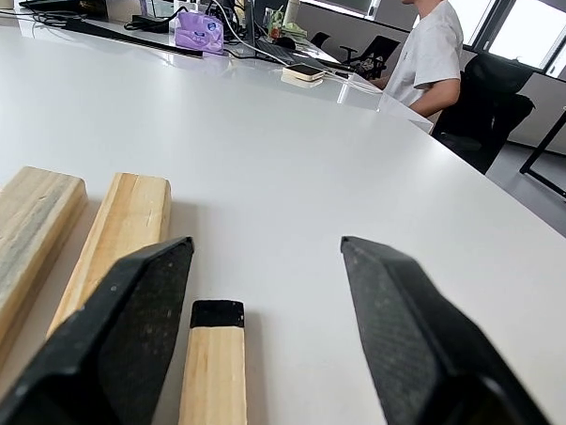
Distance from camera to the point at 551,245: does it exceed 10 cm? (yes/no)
yes
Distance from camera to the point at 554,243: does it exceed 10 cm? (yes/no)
yes
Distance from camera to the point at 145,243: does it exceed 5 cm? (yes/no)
yes
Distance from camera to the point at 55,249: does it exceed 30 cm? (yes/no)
no
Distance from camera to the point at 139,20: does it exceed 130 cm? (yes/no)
no
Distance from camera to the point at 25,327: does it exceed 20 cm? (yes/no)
no
